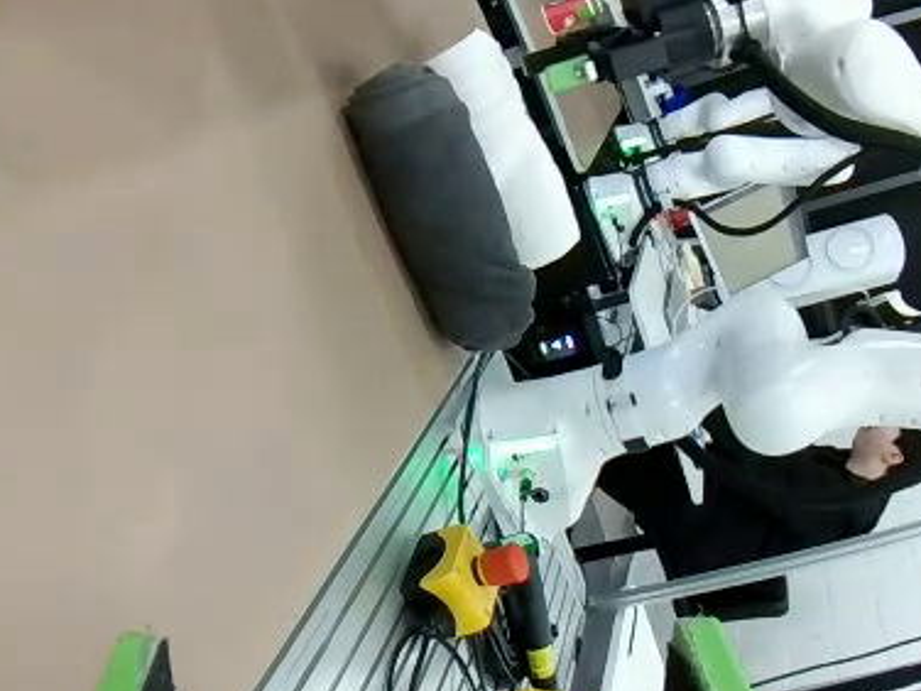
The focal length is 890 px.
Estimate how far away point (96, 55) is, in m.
0.37
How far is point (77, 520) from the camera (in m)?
0.30
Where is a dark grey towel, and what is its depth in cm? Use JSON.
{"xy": [434, 202], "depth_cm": 58.8}
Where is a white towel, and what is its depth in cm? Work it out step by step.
Position in the image: (513, 145)
Endpoints: (460, 43), (559, 256)
Apparent span = √((559 - 460)² + (256 - 43)²) = 235 px
True span ≈ 20.7 cm
Depth = focal length × true span / apparent span = 890 × 20.7 / 235 = 78.4 cm
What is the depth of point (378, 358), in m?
0.55
